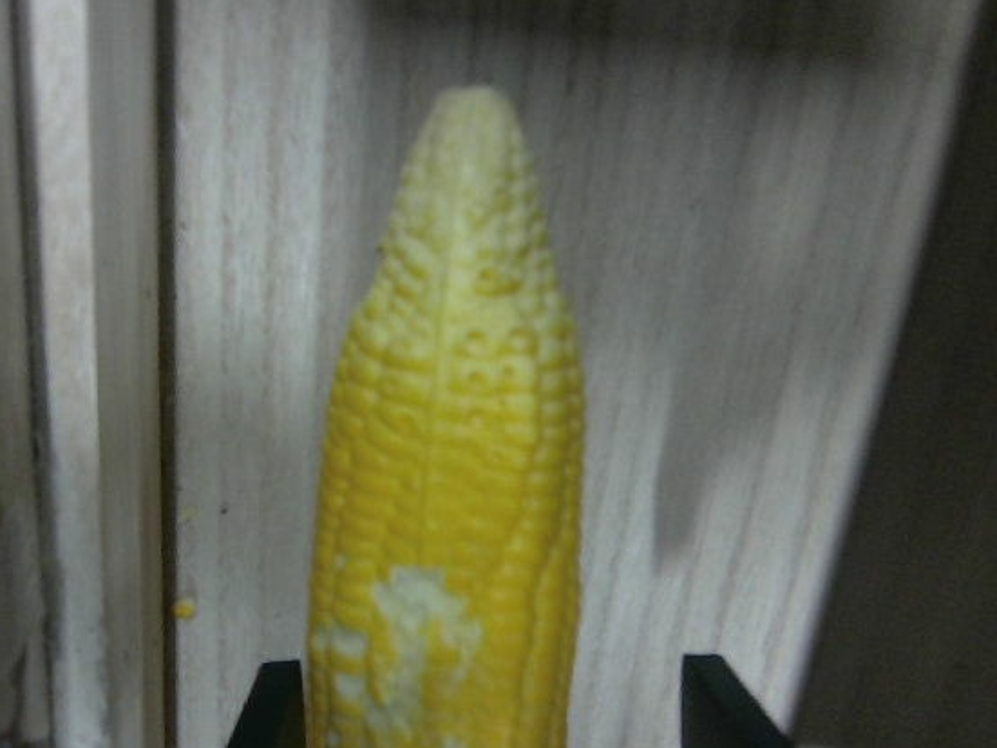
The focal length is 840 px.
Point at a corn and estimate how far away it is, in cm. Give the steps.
Pixel: (444, 596)
Edges: (324, 452), (579, 466)
Span in the image = sqrt((579 - 324)^2 + (466 - 452)^2) = 255 px
Real span: about 3.8 cm
Distance = focal length * real span / span in the image = 840 * 3.8 / 255 = 12.5 cm
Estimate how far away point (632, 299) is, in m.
0.162
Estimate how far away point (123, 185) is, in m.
0.125
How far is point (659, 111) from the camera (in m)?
0.151
